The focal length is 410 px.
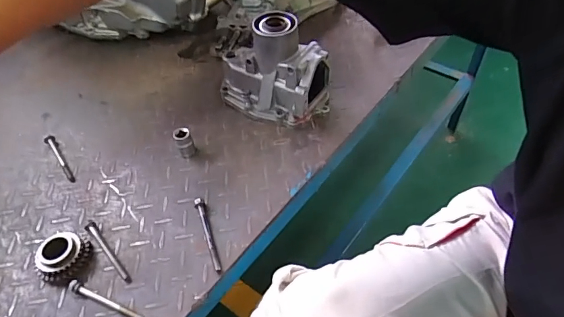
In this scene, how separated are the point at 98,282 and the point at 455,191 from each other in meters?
1.300

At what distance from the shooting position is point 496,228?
1.767 feet

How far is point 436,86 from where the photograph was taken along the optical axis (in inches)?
55.35

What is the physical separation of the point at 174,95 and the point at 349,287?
0.468 m

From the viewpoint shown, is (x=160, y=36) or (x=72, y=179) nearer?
(x=72, y=179)

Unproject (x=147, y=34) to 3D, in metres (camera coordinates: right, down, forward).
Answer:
(-0.266, -0.244, 0.816)

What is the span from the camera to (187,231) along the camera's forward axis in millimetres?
524

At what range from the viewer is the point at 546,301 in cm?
26.9

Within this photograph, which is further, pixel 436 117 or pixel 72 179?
pixel 436 117

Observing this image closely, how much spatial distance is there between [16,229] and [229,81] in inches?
14.44

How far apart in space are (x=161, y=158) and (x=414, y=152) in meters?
0.776

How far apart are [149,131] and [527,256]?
54.3 centimetres

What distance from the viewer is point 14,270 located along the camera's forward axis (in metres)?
0.506

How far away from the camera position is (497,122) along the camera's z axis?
1.592 meters

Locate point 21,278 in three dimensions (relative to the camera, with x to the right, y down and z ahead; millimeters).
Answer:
(-314, 145, 499)

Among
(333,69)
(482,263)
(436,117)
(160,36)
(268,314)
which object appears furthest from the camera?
(436,117)

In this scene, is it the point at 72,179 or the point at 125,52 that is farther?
the point at 125,52

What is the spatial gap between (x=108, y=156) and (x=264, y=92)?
0.253 meters

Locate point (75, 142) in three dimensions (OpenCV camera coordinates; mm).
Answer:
(-321, -25, 643)

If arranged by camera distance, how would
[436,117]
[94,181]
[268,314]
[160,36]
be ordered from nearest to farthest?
[268,314], [94,181], [160,36], [436,117]

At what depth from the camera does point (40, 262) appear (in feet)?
1.564

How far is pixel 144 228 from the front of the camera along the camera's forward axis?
1.738 feet

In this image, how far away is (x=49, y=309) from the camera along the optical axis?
467 mm
